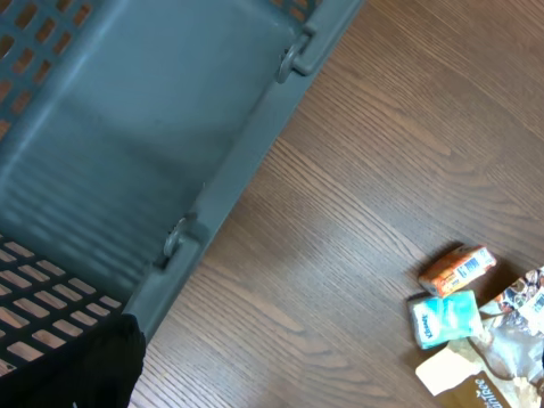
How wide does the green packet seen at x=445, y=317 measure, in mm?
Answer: 49 mm, roughly.
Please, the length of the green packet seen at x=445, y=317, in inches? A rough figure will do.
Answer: That's around 3 in.
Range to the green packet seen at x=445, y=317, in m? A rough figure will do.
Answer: It's roughly 0.42 m from the lens.
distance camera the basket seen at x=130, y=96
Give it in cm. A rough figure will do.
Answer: About 41 cm from the camera.
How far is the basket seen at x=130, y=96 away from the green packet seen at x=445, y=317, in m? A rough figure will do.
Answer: About 0.43 m apart.
